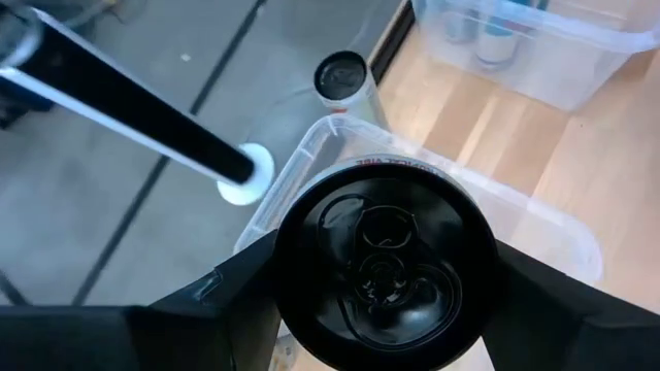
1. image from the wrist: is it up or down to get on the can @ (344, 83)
up
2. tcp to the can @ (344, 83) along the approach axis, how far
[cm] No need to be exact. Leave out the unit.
24
